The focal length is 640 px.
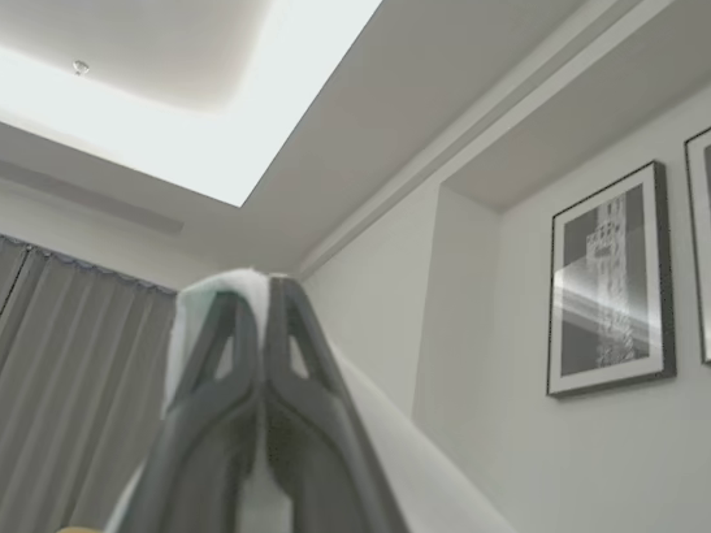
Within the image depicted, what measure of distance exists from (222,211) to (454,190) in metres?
1.437

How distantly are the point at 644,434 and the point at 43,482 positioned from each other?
290.1 centimetres

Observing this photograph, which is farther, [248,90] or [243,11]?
[248,90]

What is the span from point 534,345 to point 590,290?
28.1cm

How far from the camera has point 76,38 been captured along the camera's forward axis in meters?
2.433

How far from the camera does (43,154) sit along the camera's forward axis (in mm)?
3208

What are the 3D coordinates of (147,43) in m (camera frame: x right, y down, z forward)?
(-0.823, -0.891, 2.419)

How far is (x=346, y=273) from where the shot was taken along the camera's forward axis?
10.170ft

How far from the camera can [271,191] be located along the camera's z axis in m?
3.200

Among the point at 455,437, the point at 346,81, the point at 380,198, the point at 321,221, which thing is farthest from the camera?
the point at 321,221

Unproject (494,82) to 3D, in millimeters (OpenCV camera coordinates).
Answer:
(490, -659, 2347)

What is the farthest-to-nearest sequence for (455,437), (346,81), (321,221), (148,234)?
(148,234) > (321,221) > (346,81) > (455,437)

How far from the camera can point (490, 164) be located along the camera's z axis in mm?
2358

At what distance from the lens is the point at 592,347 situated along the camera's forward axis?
73.34 inches

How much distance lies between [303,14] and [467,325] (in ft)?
4.079

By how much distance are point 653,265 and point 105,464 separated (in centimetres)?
289.0

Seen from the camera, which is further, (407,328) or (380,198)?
(380,198)

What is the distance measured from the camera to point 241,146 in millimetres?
2915

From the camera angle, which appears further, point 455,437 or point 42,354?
point 42,354

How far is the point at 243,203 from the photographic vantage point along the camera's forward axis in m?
3.325

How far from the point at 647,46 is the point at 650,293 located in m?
0.679

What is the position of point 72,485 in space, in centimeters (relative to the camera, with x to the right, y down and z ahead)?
(-151.8, 118.7, 325.8)

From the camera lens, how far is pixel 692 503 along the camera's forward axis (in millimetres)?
1494
